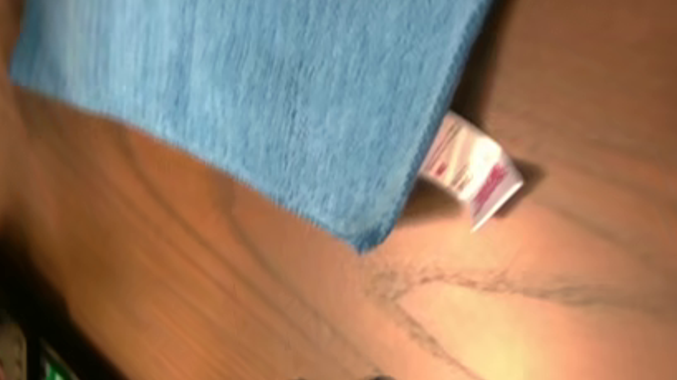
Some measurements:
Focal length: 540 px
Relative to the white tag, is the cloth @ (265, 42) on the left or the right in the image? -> left
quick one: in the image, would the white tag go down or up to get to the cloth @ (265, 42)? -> up
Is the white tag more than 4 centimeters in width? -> no
